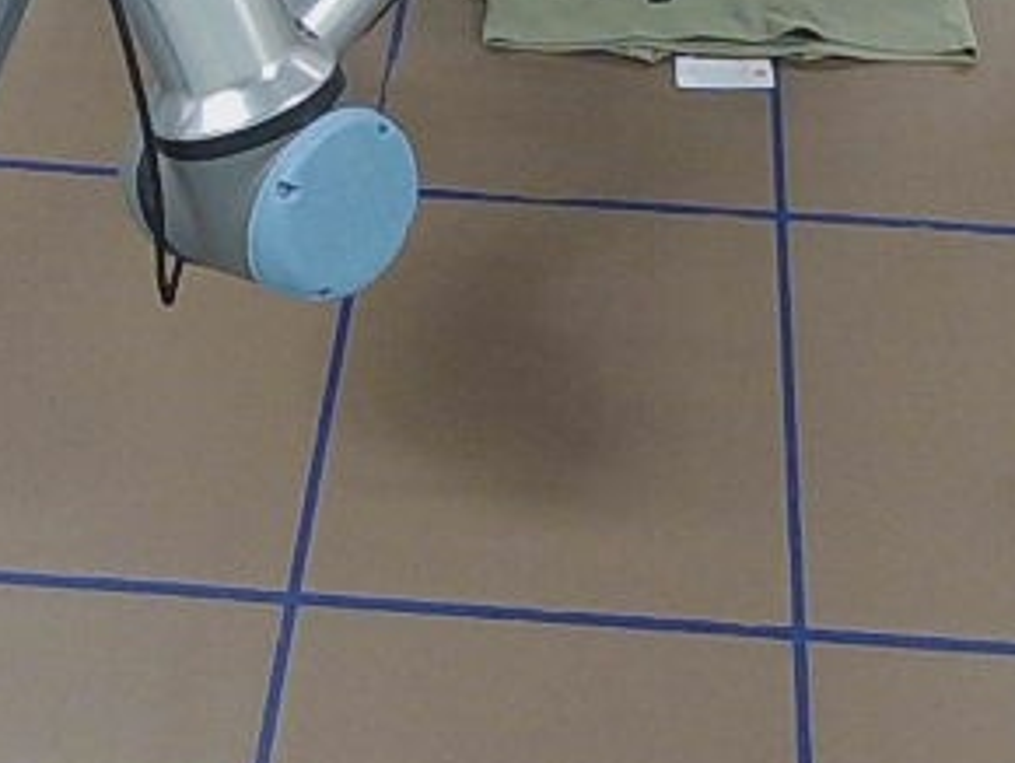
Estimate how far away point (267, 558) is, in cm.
104.0
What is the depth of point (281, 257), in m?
0.721
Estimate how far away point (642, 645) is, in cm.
100.1
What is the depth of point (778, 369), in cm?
114.2
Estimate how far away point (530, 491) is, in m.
1.068
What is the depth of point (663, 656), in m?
0.994
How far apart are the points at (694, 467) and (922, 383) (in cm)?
22.0
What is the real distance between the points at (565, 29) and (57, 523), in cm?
68.8
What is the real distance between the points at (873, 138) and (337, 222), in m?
0.718
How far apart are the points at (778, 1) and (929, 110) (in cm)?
20.3
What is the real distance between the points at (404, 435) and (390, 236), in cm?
36.8
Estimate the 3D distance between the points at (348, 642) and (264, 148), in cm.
46.3
